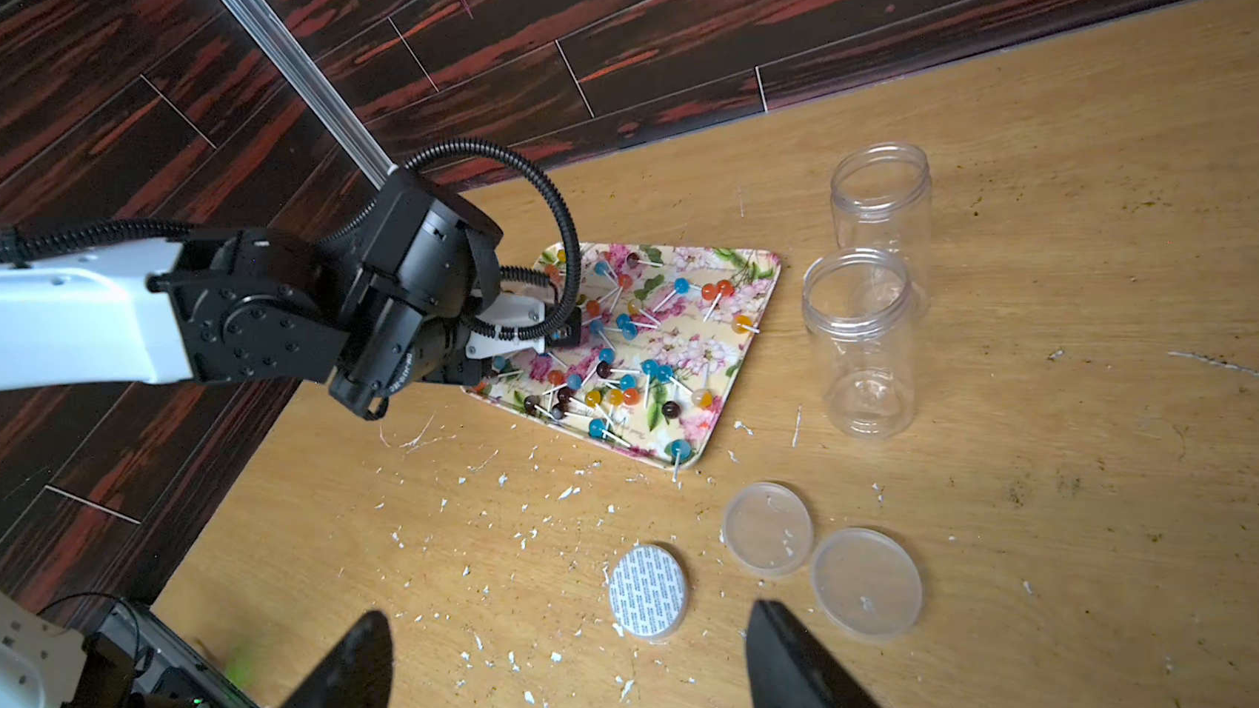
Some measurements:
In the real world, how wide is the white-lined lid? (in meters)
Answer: 0.053
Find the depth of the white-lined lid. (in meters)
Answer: 0.333
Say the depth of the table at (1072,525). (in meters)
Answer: 0.259
